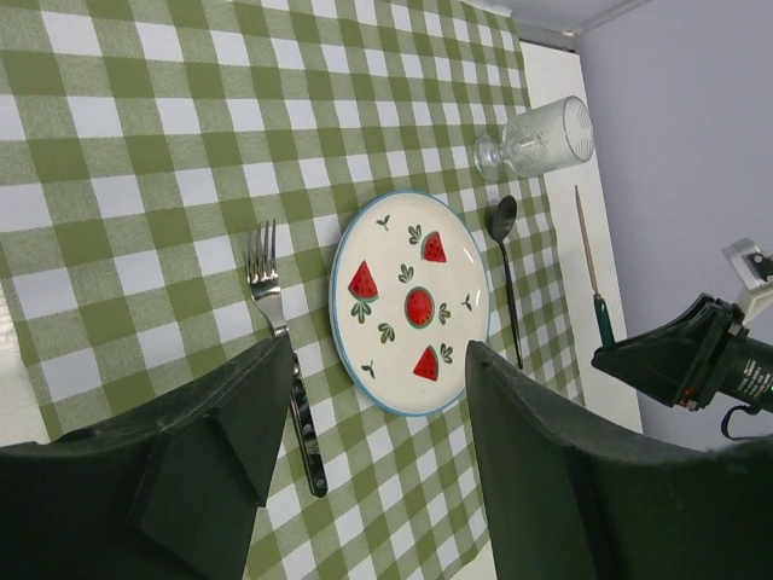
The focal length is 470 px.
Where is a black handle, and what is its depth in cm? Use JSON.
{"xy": [318, 465], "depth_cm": 36.4}
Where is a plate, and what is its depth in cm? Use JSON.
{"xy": [408, 289], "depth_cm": 44.4}
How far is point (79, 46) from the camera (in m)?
0.277
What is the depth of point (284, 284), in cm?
36.1
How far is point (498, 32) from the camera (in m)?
0.590
